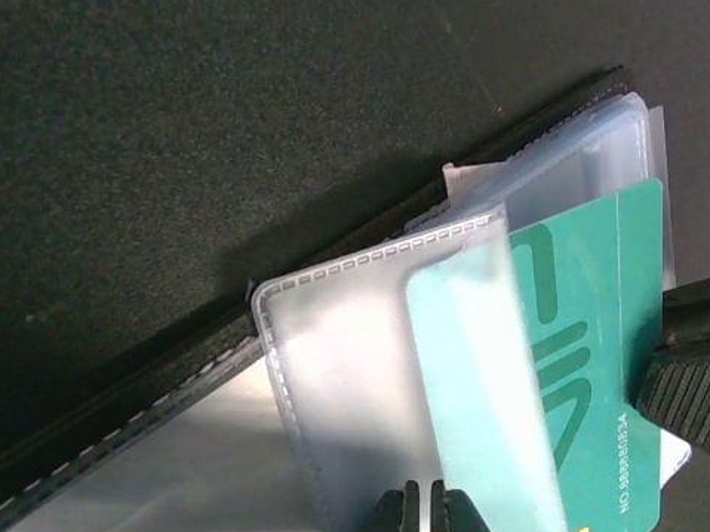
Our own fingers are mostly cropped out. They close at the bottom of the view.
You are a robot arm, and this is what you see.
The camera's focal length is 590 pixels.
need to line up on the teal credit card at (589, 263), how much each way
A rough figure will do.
right 28 millimetres / up 36 millimetres
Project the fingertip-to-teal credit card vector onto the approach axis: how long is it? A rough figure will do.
24 millimetres
